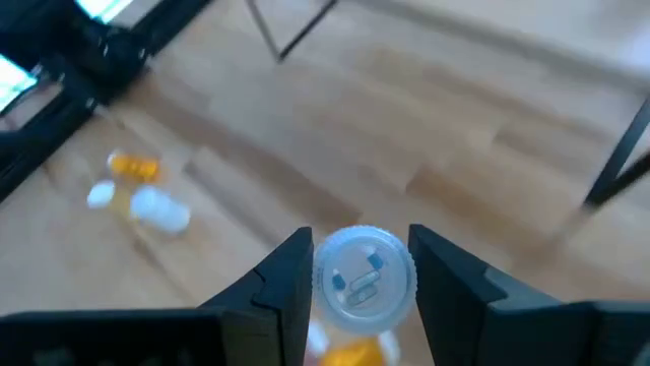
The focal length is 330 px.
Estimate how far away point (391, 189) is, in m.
0.343
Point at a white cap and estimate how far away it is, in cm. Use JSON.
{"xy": [103, 192], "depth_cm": 35.4}
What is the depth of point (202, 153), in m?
0.426
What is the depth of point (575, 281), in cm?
27.0
